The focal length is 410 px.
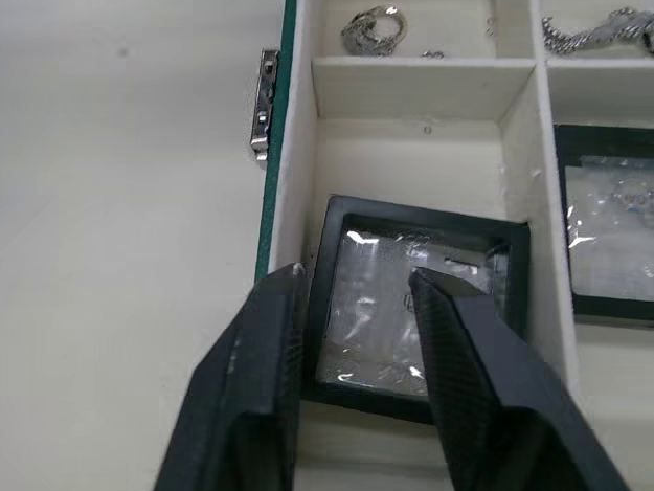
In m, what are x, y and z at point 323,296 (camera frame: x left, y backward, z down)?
(0.001, -0.137, 0.017)

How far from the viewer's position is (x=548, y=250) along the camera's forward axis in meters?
0.127

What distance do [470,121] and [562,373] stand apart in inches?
3.98

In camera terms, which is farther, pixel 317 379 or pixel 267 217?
pixel 317 379

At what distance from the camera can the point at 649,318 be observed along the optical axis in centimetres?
12.9

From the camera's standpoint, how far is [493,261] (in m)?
0.142

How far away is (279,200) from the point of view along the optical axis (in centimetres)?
10.7

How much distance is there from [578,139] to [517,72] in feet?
0.112

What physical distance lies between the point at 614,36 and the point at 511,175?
0.081 m

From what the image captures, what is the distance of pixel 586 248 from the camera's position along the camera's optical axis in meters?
0.144

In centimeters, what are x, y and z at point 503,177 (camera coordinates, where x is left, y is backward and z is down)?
(-6.9, -15.9, -2.6)

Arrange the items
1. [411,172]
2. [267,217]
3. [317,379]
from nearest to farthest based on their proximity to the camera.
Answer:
[267,217] < [317,379] < [411,172]

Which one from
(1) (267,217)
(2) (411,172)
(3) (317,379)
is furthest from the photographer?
(2) (411,172)

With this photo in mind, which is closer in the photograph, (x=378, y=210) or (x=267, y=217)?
(x=267, y=217)

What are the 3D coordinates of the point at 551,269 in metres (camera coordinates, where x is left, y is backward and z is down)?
(-0.068, -0.123, 0.007)

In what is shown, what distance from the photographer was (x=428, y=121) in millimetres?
168

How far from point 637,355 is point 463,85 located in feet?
0.366

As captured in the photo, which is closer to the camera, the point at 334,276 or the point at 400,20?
the point at 334,276

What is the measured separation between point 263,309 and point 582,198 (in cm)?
13.1

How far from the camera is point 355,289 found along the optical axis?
0.147m

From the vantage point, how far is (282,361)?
6.7 centimetres

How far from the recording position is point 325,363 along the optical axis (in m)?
0.139

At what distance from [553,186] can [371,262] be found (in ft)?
0.209
